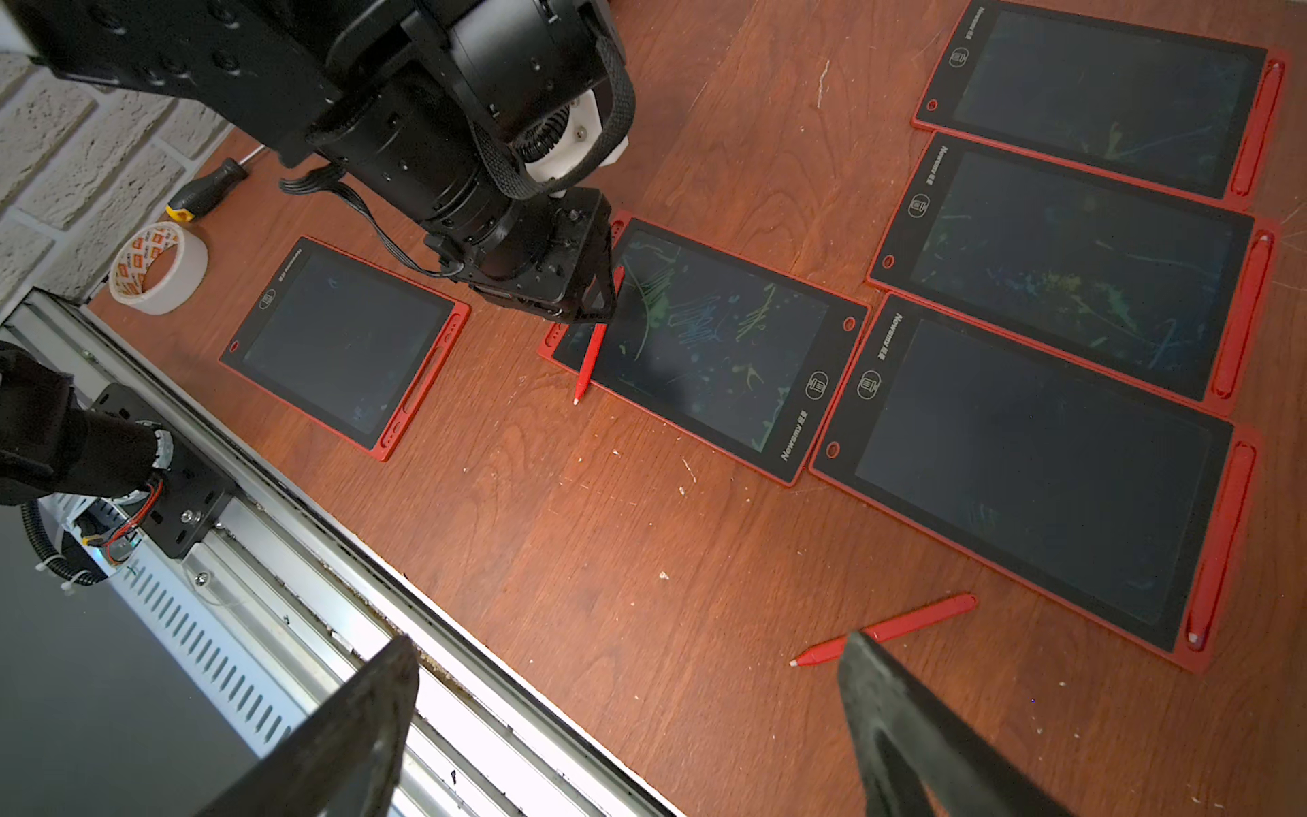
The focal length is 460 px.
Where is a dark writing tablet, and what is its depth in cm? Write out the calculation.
Location: (1082, 481)
Edge pixels: (1001, 569), (1099, 375)
Span in the image = sqrt((1099 - 1001)**2 + (569 - 375)**2) = 217 px
Physical span ~ 14.0 cm
Distance from the camera = focal length * physical span / span in the image = 460 * 14.0 / 217 = 29.7 cm
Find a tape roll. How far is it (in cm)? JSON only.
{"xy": [160, 236], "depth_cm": 46.9}
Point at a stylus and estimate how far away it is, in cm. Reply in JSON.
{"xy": [955, 605], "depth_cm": 27.6}
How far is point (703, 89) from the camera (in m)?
0.42
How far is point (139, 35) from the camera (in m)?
0.14
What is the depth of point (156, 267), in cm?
46.7
